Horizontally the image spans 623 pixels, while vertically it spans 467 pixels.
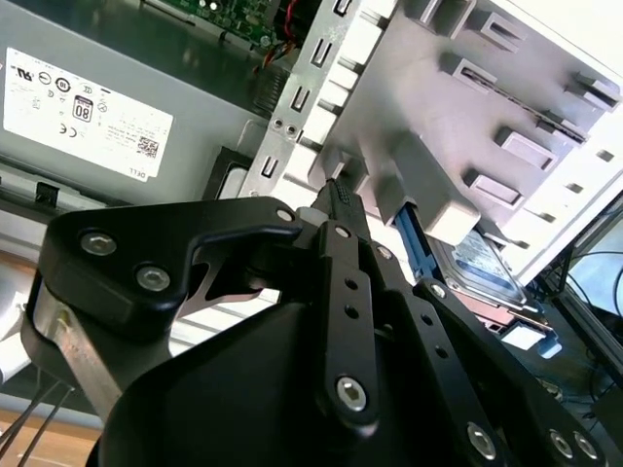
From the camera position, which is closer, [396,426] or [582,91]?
[396,426]

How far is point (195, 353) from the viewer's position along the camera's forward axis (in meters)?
0.07

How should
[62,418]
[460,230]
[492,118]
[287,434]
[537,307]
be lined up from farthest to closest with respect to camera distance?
[62,418] > [492,118] > [537,307] > [460,230] > [287,434]

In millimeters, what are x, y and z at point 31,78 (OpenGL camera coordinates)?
(-133, 73, -182)

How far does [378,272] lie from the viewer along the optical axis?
11.3 cm

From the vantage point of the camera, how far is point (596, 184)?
15.57 inches

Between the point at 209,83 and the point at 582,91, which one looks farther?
the point at 582,91

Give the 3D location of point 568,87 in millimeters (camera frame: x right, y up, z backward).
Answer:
(226, 126, -333)

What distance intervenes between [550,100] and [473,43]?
9.3cm

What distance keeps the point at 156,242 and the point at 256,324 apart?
0.03 metres

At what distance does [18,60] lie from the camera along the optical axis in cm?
17.8

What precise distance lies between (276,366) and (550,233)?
1.481ft

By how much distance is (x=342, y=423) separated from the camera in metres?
0.06

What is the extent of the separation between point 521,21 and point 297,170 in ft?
0.72

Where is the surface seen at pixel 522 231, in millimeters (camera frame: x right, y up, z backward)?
(236, 0, -425)

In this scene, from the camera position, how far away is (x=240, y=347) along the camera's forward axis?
72mm

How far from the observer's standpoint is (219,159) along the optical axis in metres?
0.20

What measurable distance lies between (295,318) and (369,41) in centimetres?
29.6

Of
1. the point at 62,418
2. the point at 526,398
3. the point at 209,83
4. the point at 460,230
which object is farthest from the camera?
the point at 62,418

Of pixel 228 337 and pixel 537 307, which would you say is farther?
pixel 537 307

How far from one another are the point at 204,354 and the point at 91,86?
17.2cm

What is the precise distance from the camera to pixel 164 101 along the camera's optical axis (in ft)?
0.62

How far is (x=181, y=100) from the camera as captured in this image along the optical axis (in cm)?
18.9
